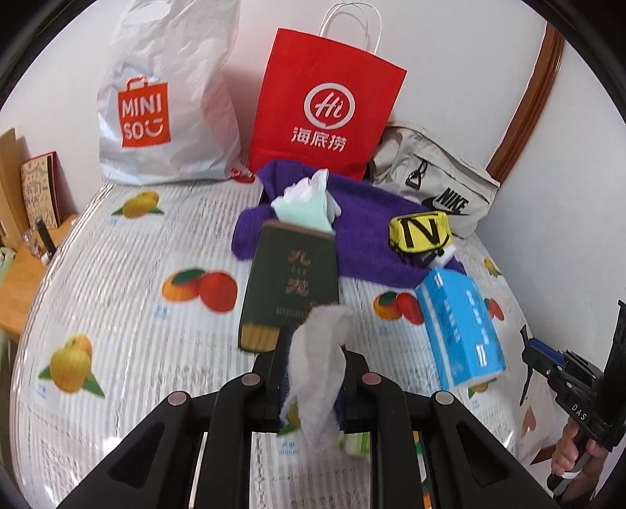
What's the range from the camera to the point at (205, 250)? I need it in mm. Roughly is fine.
It's 268 mm away.
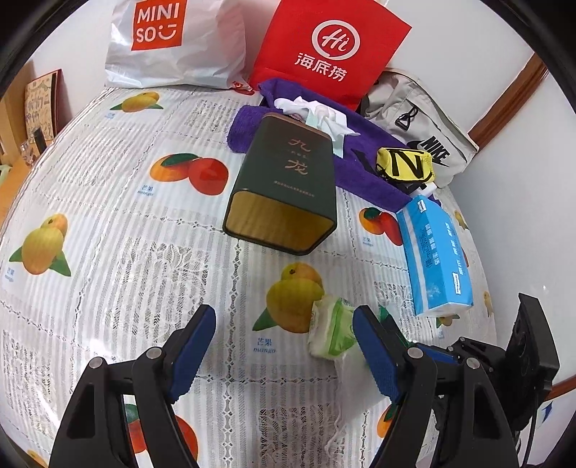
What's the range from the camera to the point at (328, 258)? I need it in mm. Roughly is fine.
It's 217 mm away.
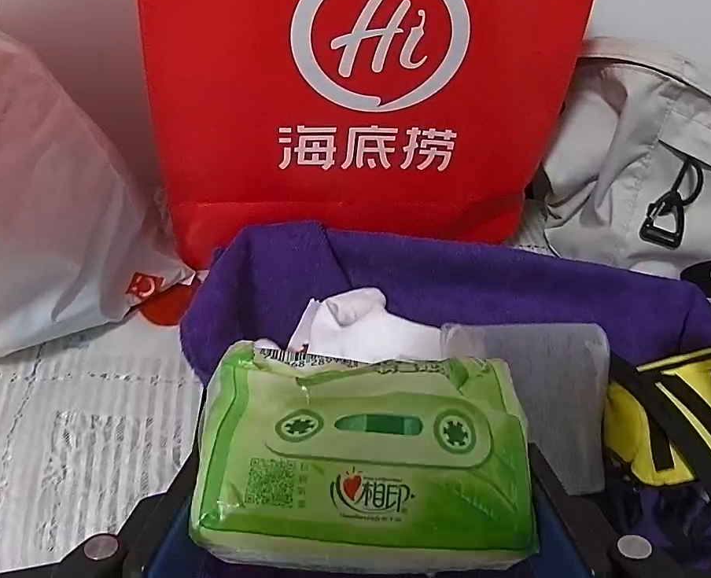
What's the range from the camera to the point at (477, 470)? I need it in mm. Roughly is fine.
It's 89 mm away.
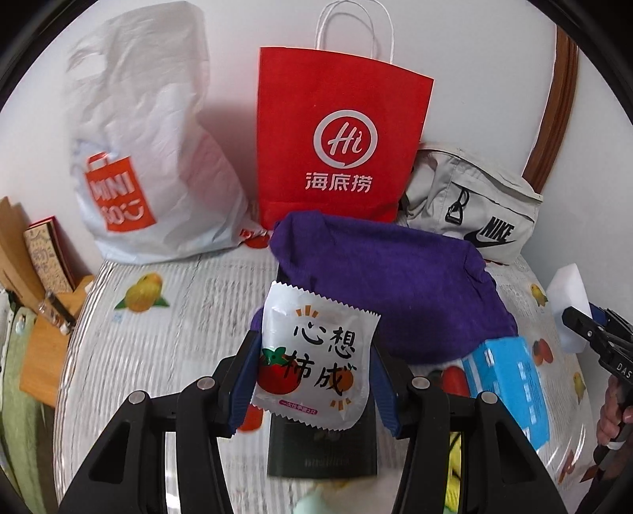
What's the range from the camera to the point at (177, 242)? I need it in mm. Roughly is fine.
It's 267 mm away.
